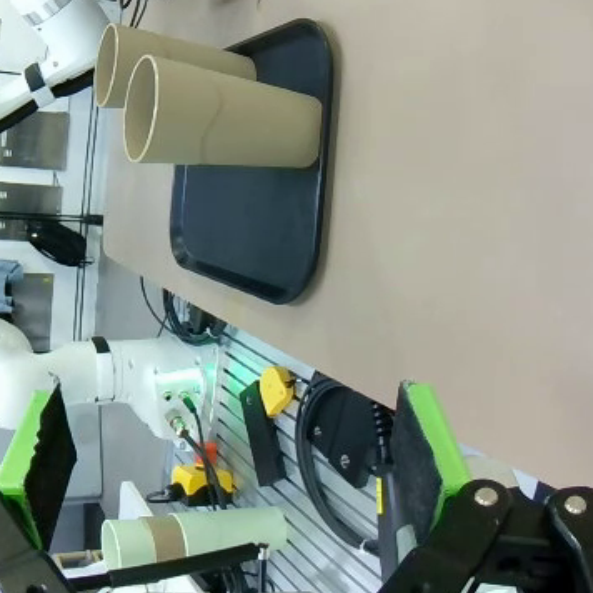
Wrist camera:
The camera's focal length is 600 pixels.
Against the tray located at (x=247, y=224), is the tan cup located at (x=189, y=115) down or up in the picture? up
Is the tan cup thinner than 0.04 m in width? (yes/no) No.
